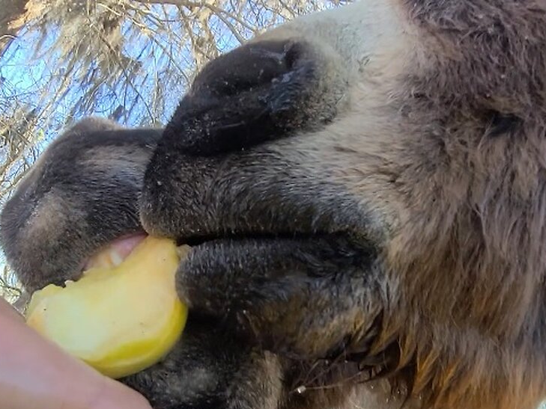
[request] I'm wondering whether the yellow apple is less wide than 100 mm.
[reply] Yes.
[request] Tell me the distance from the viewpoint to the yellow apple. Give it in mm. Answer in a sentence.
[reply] The distance from the camera to the yellow apple is 509 mm.
